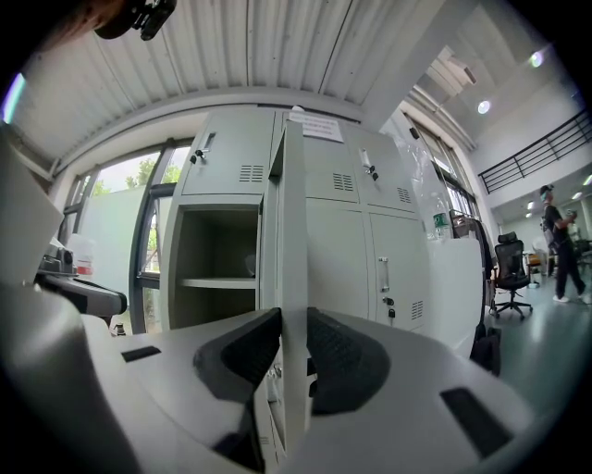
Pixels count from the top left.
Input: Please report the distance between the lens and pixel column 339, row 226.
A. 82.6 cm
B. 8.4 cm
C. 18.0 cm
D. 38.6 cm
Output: D. 38.6 cm
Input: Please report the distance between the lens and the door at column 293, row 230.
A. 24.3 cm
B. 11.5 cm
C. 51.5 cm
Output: B. 11.5 cm
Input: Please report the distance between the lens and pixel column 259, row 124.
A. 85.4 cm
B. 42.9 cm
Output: B. 42.9 cm
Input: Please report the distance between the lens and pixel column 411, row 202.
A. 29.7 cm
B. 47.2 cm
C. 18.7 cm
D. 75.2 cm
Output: B. 47.2 cm
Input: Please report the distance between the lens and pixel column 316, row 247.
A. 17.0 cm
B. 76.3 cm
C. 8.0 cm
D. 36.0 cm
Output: D. 36.0 cm
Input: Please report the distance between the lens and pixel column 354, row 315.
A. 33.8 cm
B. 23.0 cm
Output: A. 33.8 cm
